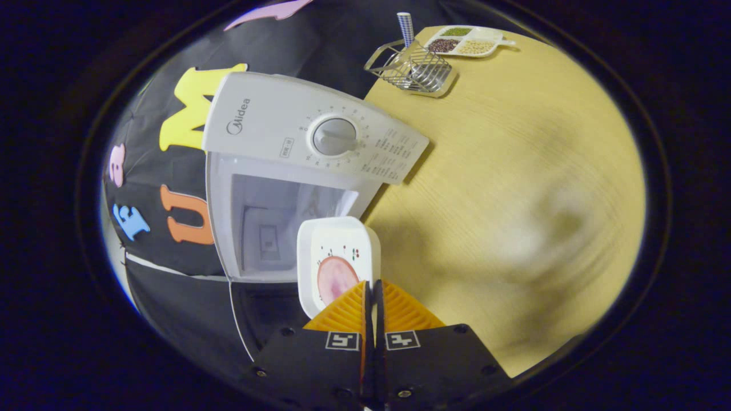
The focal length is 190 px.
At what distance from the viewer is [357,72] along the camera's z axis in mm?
387

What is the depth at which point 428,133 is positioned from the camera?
22.4 cm

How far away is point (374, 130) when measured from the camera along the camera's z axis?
0.540ft

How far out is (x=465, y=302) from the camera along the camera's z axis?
0.513 feet

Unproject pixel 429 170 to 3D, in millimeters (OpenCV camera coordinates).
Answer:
(81, -56, 222)

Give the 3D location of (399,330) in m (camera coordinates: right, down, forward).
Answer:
(0.018, 0.072, 0.076)

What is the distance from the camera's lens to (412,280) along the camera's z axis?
8.82 inches

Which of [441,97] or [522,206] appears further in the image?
[441,97]

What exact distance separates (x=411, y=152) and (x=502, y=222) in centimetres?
13.4

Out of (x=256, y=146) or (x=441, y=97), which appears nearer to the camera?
(x=256, y=146)

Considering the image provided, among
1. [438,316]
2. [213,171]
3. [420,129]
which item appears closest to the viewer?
[213,171]

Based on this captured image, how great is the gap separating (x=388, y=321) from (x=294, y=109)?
0.183 metres

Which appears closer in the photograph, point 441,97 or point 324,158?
point 324,158

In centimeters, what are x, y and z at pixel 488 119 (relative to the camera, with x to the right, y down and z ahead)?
(13.9, -11.6, 15.0)

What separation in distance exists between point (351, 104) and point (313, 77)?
1.301 ft

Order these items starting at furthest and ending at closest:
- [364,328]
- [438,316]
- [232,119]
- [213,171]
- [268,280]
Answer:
[268,280]
[438,316]
[213,171]
[232,119]
[364,328]

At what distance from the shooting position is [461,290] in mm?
164

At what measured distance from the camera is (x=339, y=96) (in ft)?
0.420

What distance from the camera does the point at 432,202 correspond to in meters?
0.214

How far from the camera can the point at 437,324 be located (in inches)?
3.07

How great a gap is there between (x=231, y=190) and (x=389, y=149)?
0.194m

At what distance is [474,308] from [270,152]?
0.270 meters

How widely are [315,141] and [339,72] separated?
0.432 m
